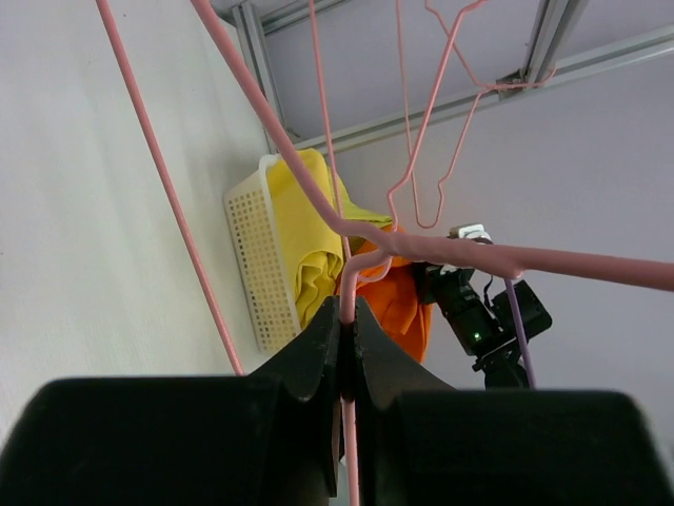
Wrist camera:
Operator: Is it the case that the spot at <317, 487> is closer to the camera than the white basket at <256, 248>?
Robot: yes
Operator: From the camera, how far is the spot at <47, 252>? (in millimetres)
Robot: 391 millimetres
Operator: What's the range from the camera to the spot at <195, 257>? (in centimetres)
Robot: 57 centimetres
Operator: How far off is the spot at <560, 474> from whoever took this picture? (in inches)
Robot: 1 inch
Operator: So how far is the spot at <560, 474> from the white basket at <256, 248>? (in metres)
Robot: 0.62 metres
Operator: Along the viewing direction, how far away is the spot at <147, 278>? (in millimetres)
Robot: 496 millimetres
